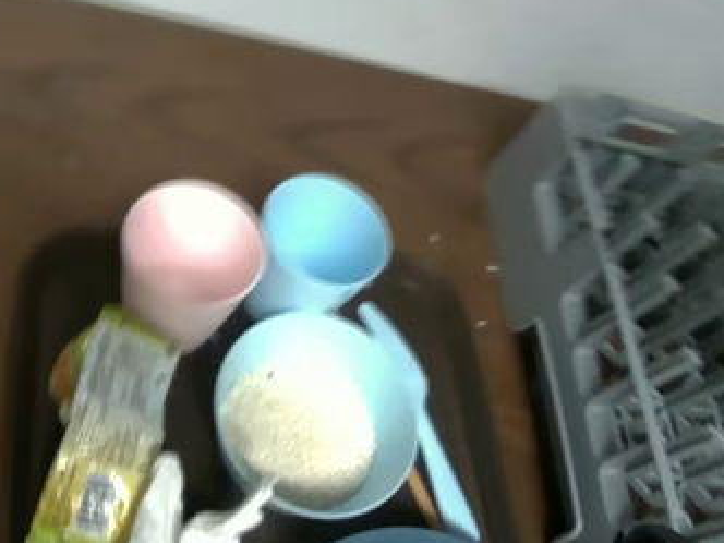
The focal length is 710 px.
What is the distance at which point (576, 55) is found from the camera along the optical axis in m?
0.663

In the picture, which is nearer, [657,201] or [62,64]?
[62,64]

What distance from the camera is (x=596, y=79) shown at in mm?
692

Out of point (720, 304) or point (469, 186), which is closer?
point (720, 304)

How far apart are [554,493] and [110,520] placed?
293mm

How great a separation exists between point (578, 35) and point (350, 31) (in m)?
0.199

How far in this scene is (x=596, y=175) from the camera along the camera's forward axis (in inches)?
25.33

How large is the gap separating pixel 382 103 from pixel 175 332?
1.055 feet

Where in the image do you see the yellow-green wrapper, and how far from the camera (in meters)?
(101, 461), 0.338 meters

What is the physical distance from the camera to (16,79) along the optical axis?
480mm

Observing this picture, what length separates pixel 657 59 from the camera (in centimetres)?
67.8

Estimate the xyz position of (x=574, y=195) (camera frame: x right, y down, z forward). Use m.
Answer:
(0.147, -0.053, 0.521)

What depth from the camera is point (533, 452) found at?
1.611 ft

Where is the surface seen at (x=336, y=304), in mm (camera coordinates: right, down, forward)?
(-16, 19, 417)

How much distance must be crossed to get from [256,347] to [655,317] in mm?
343

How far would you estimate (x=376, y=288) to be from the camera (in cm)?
50.6

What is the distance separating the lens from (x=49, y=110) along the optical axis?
18.80 inches

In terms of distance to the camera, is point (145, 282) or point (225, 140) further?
point (225, 140)
